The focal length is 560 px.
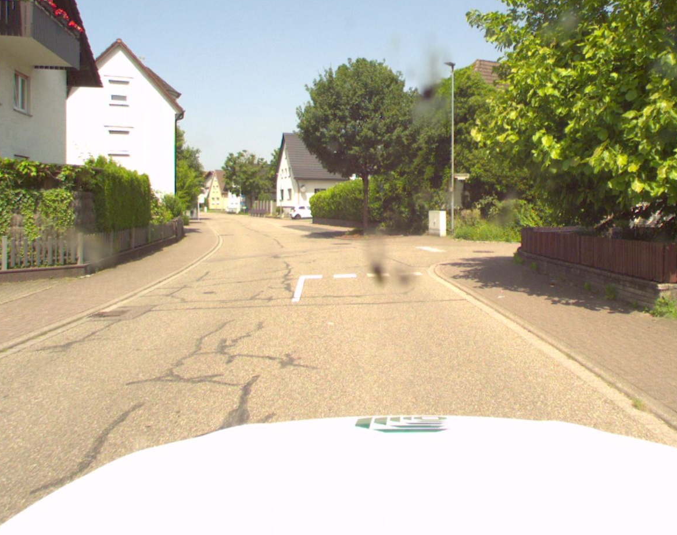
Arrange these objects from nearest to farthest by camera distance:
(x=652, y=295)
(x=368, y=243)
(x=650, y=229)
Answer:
(x=652, y=295) → (x=650, y=229) → (x=368, y=243)

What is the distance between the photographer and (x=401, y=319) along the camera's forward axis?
25.3 feet

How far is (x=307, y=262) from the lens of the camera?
15.7 meters

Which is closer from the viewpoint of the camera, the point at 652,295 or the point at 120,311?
the point at 652,295

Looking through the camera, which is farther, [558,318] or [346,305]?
[346,305]

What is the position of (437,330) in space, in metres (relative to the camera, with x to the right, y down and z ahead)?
(1.22, 0.74, 6.85)

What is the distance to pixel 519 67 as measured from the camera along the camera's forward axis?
9.34m

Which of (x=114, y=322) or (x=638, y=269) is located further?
(x=114, y=322)

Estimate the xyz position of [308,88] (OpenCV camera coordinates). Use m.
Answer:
(-1.30, -8.24, 25.72)

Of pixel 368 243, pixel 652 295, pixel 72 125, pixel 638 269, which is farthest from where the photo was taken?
pixel 72 125

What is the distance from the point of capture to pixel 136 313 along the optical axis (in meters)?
8.95

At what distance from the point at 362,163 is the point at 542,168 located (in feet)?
52.0

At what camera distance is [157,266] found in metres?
15.7

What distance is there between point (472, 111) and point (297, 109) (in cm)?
831

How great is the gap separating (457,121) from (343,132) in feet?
25.4

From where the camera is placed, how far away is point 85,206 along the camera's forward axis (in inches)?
550

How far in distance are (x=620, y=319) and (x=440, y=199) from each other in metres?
20.3

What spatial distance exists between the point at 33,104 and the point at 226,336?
17.4 meters

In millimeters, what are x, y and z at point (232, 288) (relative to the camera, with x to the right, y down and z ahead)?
(-1974, 366, 11250)

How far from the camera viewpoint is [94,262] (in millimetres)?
13854

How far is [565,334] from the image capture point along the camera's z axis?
20.8 feet

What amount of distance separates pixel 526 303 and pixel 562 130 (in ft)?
8.72

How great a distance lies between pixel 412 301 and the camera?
9135 millimetres
